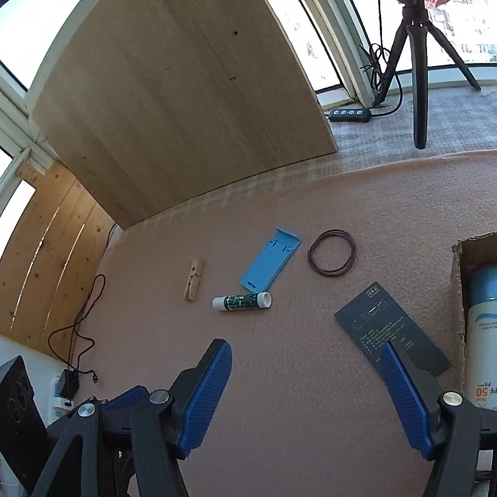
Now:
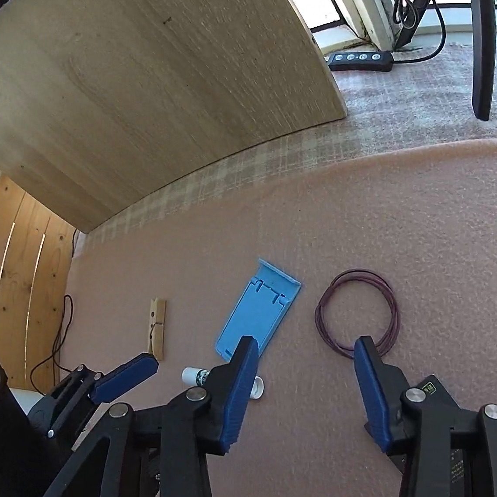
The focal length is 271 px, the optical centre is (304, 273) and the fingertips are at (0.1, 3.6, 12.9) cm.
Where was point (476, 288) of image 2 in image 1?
[402, 235]
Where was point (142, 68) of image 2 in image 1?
[208, 103]
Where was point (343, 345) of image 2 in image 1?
[324, 269]
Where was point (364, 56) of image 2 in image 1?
[352, 112]
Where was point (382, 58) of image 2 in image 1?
[363, 113]
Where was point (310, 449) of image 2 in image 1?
[298, 340]
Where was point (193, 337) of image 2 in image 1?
[223, 278]
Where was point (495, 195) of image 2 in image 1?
[418, 188]
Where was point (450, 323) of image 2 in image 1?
[386, 254]
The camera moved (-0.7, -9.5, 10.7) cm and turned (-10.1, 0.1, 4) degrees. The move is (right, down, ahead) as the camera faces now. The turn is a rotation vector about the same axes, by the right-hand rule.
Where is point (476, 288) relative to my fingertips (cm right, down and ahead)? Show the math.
In image 1: (402, 235)
Lens distortion: large, but it has little effect on this depth
With the camera's turn undone = (402, 235) rotated by (10.1, -0.1, -4) degrees = (401, 177)
Disparity in y = 177 - 288 = -111 px
Pixels from centre = 177 - 273 = -96 px
Depth = (focal length · move down - pixels from centre · move ahead) / disparity = (271 · (-9.5) - (-96) · 10.7) / (-111) = (-2574.5 - (-1027.2)) / (-111) = -1547.3 / (-111) = 13.9 cm
Right of the camera ≈ 10.3 cm
Down from the camera ≈ 0.9 cm
Offset = (right, down, depth) - fingertips = (10.3, 0.9, 13.9) - (0.1, 3.6, 12.9) = (10.2, -2.7, 1.0) cm
Would closing now pinch that exact spot? no
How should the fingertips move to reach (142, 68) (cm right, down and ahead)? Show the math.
In image 1: (208, 103)
Lens distortion: too large to triangulate
Estimated depth ≈ 15.0 cm
Right of the camera ≈ -14.1 cm
Down from the camera ≈ -17.8 cm
Offset = (right, down, depth) - fingertips = (-14.1, -17.8, 15.0) - (0.1, 3.6, 12.9) = (-14.2, -21.4, 2.1) cm
Would closing now pinch that exact spot? no
